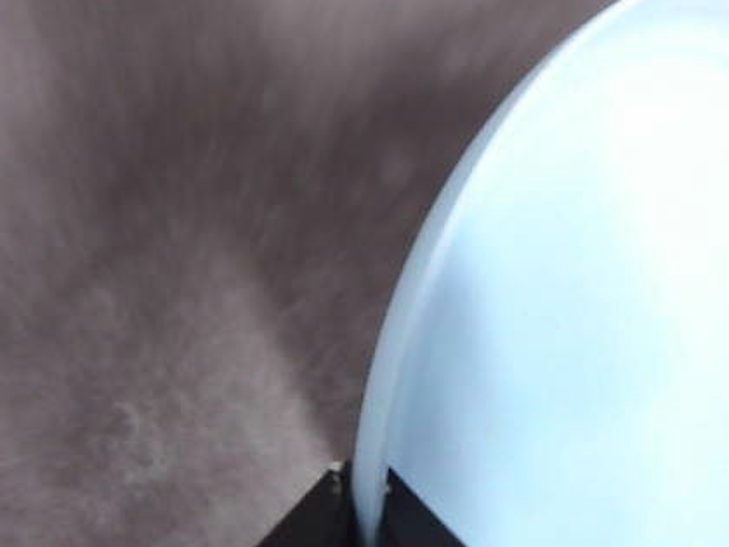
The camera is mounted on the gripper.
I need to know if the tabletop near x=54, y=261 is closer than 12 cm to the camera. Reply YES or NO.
NO
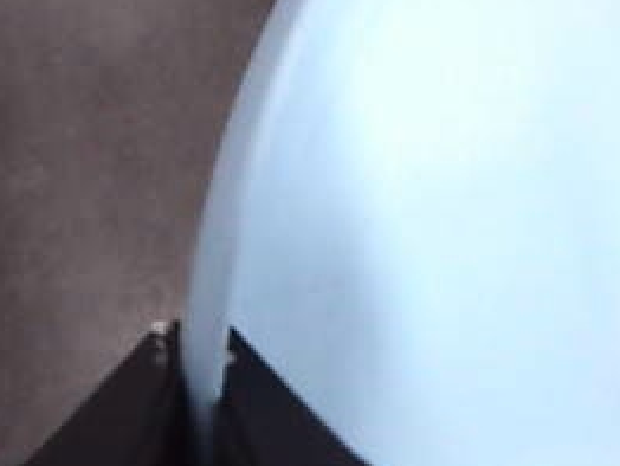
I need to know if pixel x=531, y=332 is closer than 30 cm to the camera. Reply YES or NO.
YES
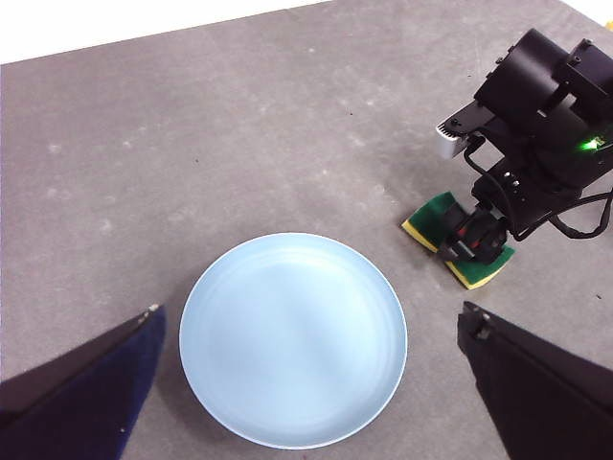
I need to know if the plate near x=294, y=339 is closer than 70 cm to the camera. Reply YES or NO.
YES
